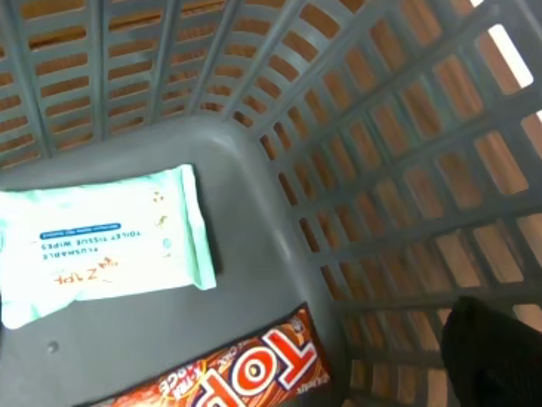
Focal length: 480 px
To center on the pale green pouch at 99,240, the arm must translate left.
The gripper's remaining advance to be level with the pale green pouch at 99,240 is 173mm.
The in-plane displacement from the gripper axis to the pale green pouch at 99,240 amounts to 68mm to the left and 108mm down.
